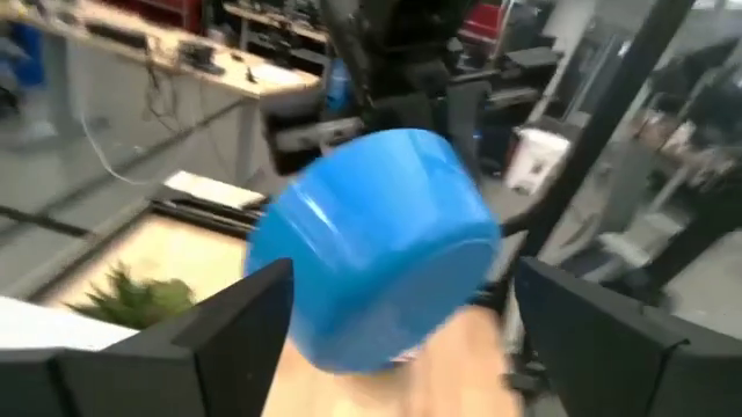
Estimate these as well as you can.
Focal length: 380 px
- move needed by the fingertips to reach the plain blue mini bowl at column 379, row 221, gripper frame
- Left: 0.8 cm, up: 0.9 cm and forward: 2.2 cm
